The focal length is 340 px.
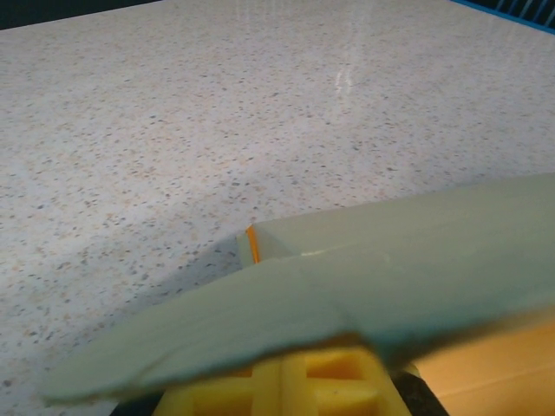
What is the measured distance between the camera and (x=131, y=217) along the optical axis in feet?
0.676

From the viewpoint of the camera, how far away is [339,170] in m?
0.243

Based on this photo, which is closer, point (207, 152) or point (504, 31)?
point (207, 152)

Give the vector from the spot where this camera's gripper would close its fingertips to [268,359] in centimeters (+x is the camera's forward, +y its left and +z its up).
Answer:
(-2.6, 0.3, 0.4)

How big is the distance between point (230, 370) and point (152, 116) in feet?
0.820

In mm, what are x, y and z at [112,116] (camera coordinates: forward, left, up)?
(275, 135, 75)

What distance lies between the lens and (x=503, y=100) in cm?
31.9

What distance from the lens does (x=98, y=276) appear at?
17.8 cm

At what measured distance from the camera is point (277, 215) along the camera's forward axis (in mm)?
212

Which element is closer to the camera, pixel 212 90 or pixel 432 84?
pixel 212 90

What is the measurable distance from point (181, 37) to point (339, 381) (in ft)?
1.346

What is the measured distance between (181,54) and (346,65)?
174 millimetres

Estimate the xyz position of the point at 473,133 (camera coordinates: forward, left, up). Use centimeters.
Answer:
(28.2, -16.5, 6.3)

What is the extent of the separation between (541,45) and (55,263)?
552mm

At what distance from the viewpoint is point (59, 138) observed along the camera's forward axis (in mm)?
253

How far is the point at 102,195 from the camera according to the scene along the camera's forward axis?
0.713 ft

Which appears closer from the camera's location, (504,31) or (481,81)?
(481,81)

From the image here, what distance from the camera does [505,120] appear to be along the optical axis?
29.6 cm

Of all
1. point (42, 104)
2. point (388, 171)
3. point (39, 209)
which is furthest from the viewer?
point (42, 104)

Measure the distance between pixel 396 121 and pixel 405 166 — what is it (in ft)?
0.192

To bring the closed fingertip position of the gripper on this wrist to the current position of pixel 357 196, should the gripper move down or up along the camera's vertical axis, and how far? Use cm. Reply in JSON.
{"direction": "up", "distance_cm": 4.2}

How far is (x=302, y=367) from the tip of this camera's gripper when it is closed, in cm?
2.9

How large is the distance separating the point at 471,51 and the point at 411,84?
12.8 cm

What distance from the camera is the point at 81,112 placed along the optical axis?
278 mm

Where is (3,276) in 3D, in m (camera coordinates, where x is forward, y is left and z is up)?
(0.176, 0.144, -0.036)

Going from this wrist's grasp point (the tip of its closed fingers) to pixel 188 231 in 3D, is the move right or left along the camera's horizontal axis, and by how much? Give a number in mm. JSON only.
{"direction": "left", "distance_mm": 54}

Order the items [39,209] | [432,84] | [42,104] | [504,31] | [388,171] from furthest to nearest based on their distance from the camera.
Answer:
[504,31]
[432,84]
[42,104]
[388,171]
[39,209]
